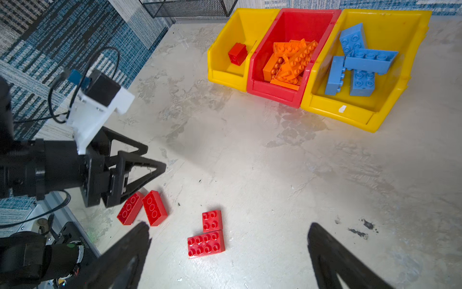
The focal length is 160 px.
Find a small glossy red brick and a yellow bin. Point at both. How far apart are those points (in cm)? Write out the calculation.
Small glossy red brick: pixel (212, 224), depth ~ 29.2 cm
Yellow bin: pixel (395, 30), depth ~ 27.3 cm
Difference across the image ~ 44.1 cm
Depth difference = 29.2 - 27.3 = 1.9 cm
Straight-line distance = sqrt(difference across the image**2 + depth difference**2) = sqrt(44.1**2 + 1.9**2) = 44.1 cm
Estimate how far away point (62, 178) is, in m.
0.185
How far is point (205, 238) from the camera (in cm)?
28.8
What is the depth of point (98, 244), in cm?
38.8
